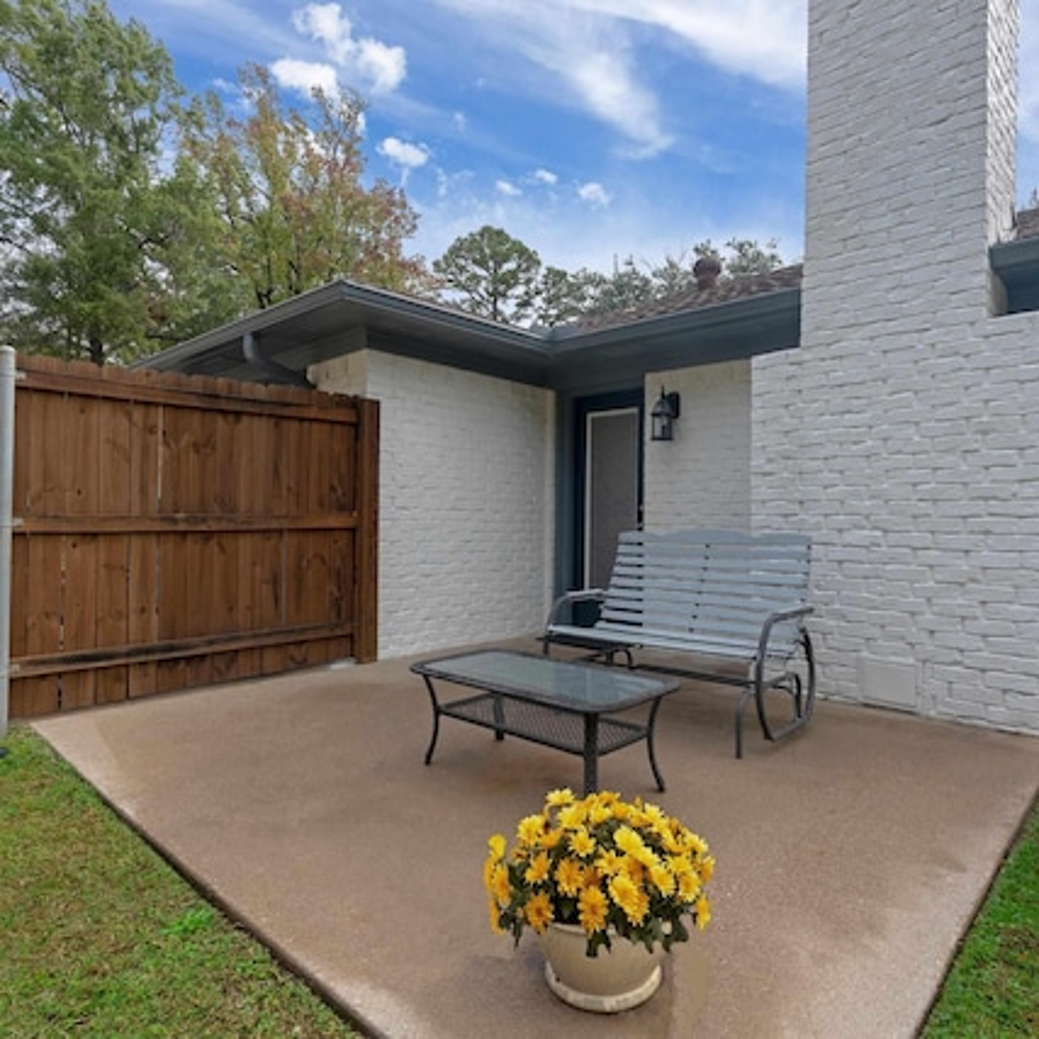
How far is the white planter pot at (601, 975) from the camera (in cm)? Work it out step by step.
Edges: (536, 943), (662, 973)
Physical span ≈ 28.7 cm
Span in the image = √((662 − 536)² + (973 − 943)²) = 130 px
Focal length ≈ 730 px
Depth = focal length × physical span ÷ span in the image = 730 × 28.7 ÷ 130 = 161.2 cm
